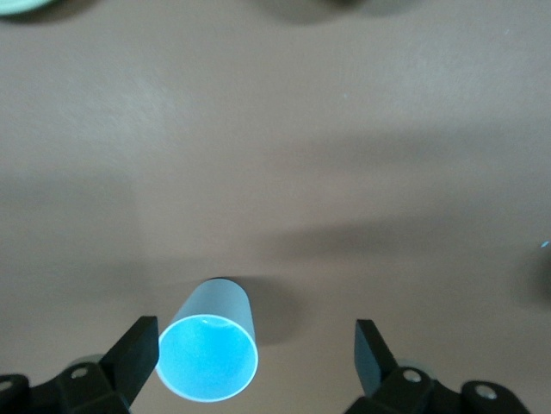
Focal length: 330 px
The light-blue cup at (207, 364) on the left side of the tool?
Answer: Yes.
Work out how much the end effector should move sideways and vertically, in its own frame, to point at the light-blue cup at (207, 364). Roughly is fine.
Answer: It's 5 centimeters left and 8 centimeters down.
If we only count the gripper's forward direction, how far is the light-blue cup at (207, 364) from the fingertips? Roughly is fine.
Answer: 11 centimeters ahead.
